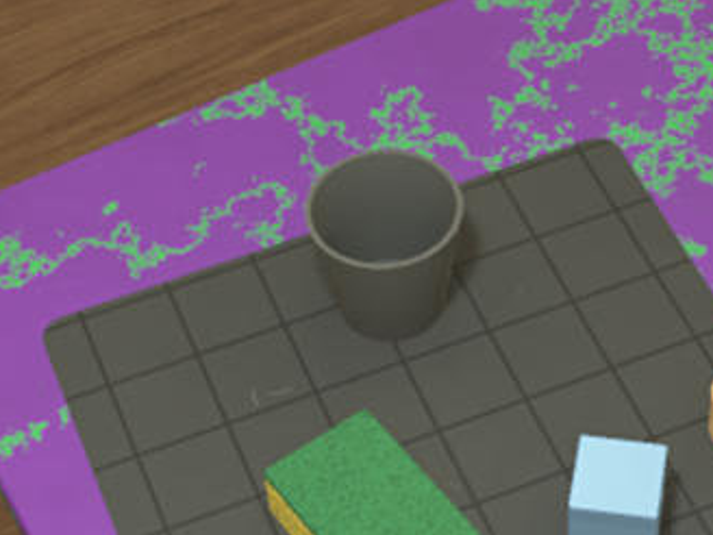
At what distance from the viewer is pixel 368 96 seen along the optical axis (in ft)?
4.571

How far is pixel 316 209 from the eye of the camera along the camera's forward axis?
1.243 meters

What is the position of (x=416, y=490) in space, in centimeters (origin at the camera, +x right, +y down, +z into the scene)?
(3.0, 11.2, 116.5)

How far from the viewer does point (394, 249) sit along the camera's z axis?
1.298 metres

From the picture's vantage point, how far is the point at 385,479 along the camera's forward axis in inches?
46.08

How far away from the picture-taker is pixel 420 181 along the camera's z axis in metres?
1.260

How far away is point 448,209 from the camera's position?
124.8 centimetres

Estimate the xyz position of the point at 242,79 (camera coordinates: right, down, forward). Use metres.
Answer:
(-0.127, -0.210, 2.588)

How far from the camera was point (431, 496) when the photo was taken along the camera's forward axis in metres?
1.162

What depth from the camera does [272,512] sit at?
1.201 metres

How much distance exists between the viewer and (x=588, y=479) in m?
1.152
